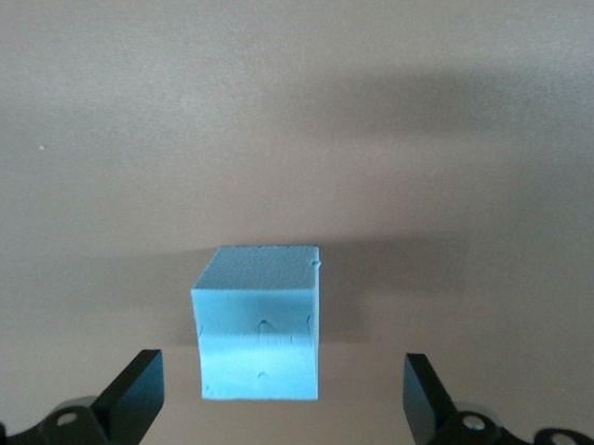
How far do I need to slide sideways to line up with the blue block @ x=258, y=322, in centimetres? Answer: Best guess: 1.4 cm left.
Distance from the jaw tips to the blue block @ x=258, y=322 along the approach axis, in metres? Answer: 0.027 m in the pointing direction.
